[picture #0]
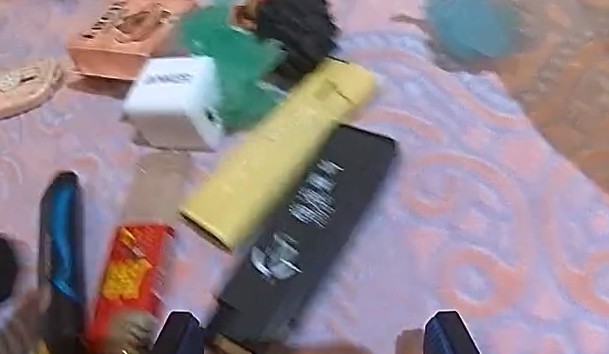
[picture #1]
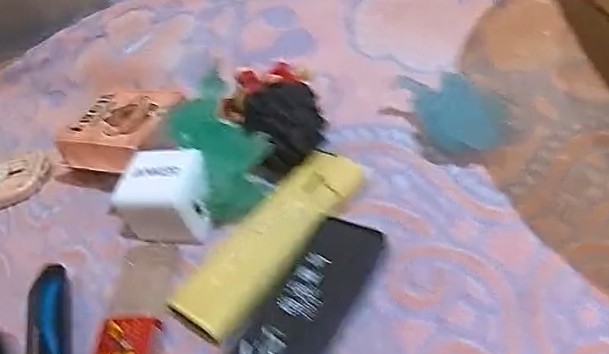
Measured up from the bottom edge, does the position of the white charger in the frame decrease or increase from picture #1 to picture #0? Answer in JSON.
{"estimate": "increase"}
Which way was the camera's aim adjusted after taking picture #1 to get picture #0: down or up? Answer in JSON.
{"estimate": "down"}
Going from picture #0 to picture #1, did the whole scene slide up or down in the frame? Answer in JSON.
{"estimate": "down"}
